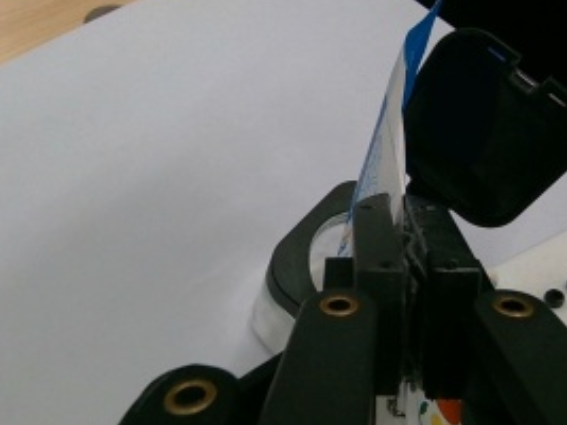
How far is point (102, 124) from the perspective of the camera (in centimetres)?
31.3

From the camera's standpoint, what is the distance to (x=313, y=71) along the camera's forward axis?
1.223 ft

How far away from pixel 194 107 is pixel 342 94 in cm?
11.5

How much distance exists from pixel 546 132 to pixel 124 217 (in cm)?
22.7

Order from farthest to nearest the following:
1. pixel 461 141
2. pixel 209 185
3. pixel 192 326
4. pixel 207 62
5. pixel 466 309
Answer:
pixel 207 62 > pixel 209 185 > pixel 192 326 > pixel 461 141 > pixel 466 309

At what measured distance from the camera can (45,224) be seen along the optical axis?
0.896ft

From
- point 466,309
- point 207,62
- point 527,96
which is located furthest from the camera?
point 207,62

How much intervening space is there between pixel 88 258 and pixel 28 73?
13.9cm

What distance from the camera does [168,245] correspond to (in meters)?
0.278

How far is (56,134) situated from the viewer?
30.3cm

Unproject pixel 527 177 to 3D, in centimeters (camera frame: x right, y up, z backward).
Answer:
(10.3, 1.5, -18.3)

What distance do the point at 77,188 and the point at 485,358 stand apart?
0.269 meters

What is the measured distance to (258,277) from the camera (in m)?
0.277

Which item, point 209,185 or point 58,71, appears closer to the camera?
point 209,185

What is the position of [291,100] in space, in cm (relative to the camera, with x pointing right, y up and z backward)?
(0.8, 8.4, -35.3)

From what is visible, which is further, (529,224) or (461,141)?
(529,224)

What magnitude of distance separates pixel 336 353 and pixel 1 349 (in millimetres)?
228

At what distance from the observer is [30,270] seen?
0.849 feet

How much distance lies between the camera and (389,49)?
0.405m

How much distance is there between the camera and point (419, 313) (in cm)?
8.2

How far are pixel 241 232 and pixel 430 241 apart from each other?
0.210m

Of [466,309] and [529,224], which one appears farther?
[529,224]

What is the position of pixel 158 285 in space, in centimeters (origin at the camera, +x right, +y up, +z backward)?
(-6.7, -4.1, -26.5)
